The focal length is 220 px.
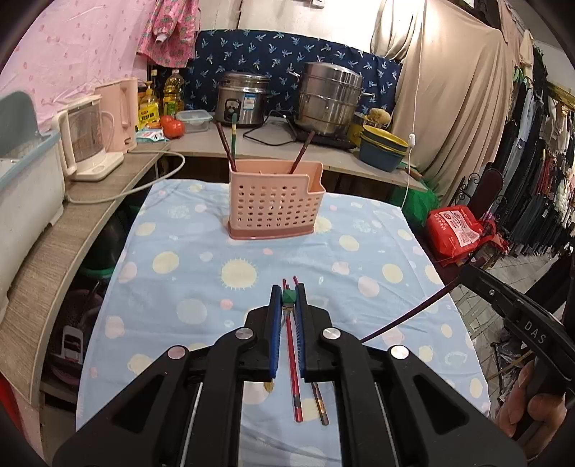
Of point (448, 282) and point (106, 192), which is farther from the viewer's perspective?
point (448, 282)

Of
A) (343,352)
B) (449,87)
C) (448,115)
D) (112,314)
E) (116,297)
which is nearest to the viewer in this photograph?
(343,352)

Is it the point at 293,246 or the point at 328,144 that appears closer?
the point at 293,246

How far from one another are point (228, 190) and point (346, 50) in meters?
1.07

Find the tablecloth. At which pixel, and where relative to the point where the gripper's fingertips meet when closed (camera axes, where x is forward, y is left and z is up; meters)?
(179, 266), offset (0.230, 0.193, -0.024)

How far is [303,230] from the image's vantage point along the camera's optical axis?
1.584 feet

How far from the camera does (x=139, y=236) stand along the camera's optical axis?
0.39 metres

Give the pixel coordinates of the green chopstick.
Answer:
(289,296)

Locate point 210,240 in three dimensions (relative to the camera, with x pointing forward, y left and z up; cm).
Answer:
(42.1, 15.3, -1.5)

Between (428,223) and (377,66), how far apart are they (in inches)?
36.70

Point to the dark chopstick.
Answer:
(405,315)

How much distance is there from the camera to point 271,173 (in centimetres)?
42.9

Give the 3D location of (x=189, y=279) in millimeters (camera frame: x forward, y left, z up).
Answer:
(343, 167, -79)

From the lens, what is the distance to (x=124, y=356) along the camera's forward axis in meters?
0.21

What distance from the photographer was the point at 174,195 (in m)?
0.51

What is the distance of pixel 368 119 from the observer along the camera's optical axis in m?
0.98

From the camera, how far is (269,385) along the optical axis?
24.0 centimetres

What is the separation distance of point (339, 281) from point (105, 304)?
43.1 cm

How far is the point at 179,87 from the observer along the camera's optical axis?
0.78 metres

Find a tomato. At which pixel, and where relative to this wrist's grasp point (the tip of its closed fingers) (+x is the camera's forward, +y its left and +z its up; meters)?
(172, 127), offset (0.564, 0.441, 0.440)

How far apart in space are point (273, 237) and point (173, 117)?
0.83 m
